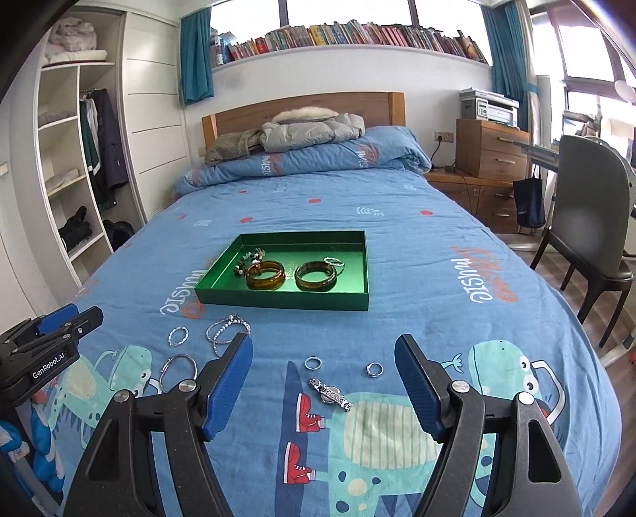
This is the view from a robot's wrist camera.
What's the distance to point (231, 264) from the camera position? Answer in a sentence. From the viewpoint of this photo, point (231, 264) is 51.9 cm away.
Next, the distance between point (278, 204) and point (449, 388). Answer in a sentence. Taking depth into account, point (278, 204) and point (449, 388) are 87.9 cm apart.
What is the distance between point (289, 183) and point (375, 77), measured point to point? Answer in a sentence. A string stretched from point (289, 183) to point (375, 77) would measure 119.7 cm.
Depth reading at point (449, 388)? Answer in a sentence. The distance from the camera to point (449, 388) comes out to 7.1 cm.
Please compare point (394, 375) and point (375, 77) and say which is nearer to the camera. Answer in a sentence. For point (394, 375) versus point (375, 77), closer to the camera is point (394, 375).
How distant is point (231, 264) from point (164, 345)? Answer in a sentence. The actual distance between point (164, 345) and point (231, 264) is close to 24.0 cm.
